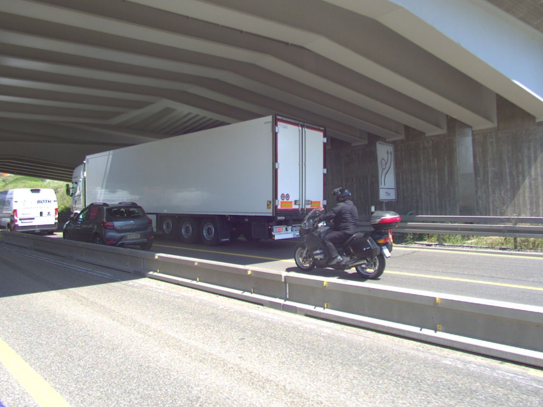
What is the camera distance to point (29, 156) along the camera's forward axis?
1203 inches

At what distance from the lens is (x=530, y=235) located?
9685mm

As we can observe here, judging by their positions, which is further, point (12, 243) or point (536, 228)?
point (12, 243)

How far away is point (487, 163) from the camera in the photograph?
15.1 metres

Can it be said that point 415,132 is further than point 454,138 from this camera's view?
Yes

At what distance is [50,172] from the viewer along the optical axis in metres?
35.8

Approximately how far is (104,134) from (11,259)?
20.3m

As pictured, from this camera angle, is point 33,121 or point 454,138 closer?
point 454,138

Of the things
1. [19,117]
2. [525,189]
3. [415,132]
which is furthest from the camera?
[19,117]

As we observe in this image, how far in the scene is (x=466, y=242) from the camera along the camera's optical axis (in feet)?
39.6

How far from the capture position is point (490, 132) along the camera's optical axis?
14975 mm

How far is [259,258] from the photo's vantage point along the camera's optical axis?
10.0 meters

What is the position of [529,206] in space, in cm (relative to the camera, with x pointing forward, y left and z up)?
(1415, -981, -10)

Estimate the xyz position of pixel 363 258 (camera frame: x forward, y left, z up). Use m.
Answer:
(6.92, -1.72, -1.01)

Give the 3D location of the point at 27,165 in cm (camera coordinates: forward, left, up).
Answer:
(3337, 2208, 330)

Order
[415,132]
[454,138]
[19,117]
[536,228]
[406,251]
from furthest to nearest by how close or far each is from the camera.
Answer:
[19,117], [415,132], [454,138], [536,228], [406,251]

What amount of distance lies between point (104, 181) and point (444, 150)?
1580 centimetres

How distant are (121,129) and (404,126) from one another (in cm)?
2005

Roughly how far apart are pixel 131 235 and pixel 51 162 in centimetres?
2564

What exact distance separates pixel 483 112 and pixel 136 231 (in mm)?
13925

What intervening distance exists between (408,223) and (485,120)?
430 inches

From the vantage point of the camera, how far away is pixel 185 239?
1423cm

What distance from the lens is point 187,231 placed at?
1385 cm
